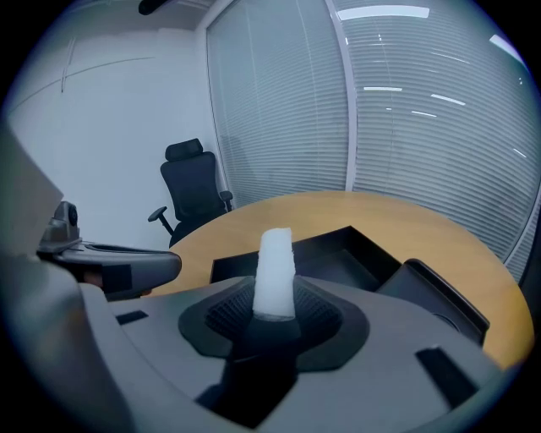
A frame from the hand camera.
depth gap the spot at x=345, y=232 vs the spot at x=275, y=276: 0.097 m
depth gap the spot at x=172, y=232 vs the spot at x=239, y=98: 0.196 m
depth difference (the spot at x=252, y=189 farther than the spot at x=282, y=192): 0.189 m
